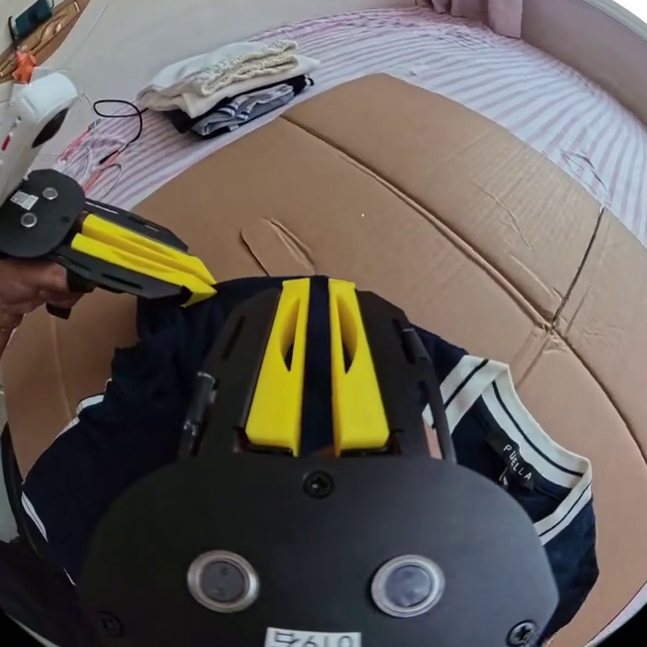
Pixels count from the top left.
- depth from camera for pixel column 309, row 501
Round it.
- 5 cm
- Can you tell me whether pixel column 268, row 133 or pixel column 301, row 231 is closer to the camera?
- pixel column 301, row 231
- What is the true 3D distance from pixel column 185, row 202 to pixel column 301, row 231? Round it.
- 22 cm
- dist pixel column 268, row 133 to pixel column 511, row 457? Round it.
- 60 cm
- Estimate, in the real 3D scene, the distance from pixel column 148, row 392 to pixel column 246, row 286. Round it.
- 17 cm
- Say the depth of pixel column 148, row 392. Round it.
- 24 cm
